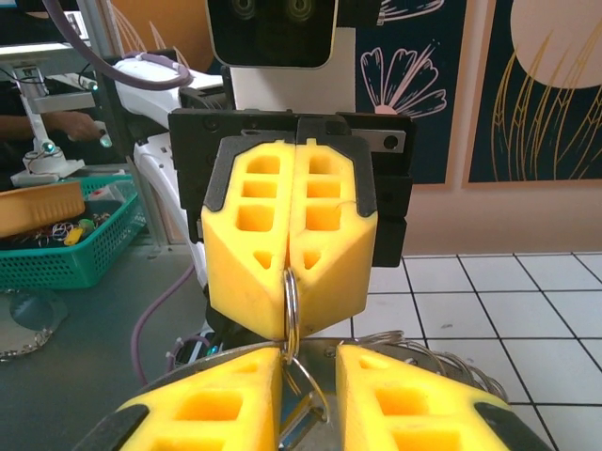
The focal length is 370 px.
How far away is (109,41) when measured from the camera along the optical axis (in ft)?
2.002

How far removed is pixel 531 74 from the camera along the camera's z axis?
0.601m

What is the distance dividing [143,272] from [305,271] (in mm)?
687

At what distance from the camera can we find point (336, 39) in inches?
5.75

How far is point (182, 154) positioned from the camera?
148 millimetres

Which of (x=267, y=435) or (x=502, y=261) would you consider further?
(x=502, y=261)

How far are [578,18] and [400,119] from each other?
0.621 m

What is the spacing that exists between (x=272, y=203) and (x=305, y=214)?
1.0 cm

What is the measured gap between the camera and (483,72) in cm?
60.5

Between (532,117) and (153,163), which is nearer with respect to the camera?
(153,163)

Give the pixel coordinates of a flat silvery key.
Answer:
(301, 421)

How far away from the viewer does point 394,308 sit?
574mm

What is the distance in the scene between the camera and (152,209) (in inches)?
29.69

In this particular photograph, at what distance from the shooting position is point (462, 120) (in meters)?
0.645

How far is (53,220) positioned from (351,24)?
0.701m

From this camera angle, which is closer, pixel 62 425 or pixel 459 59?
pixel 62 425

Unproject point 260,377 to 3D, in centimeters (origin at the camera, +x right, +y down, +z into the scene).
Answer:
(-0.8, 2.9, 7.4)

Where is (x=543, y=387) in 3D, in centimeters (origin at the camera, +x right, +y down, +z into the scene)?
(28.8, 18.8, 43.6)
